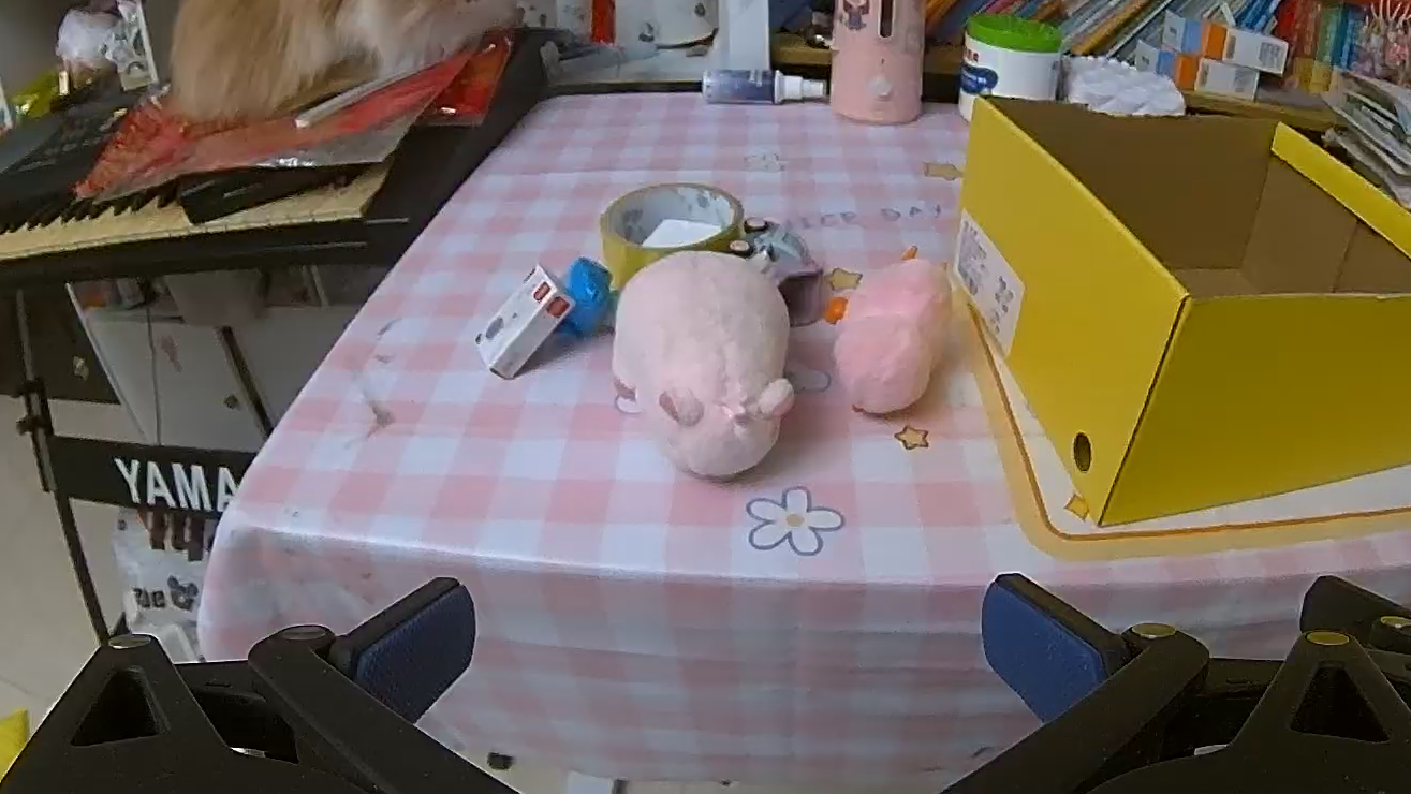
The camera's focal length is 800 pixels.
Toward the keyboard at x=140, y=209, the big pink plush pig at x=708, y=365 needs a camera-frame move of 56 cm left, 16 cm up and 28 cm forward.
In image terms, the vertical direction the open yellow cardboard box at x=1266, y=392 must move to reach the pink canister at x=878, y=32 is up.
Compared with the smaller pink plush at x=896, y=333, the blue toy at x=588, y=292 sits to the left in the photo.
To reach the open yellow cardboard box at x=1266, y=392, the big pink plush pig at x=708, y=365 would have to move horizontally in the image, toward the right.
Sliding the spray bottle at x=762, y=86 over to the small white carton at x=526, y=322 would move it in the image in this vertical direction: down.
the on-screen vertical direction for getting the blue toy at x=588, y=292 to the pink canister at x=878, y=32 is up
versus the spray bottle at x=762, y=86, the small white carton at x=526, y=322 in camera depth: closer
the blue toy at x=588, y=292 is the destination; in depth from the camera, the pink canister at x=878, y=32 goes closer
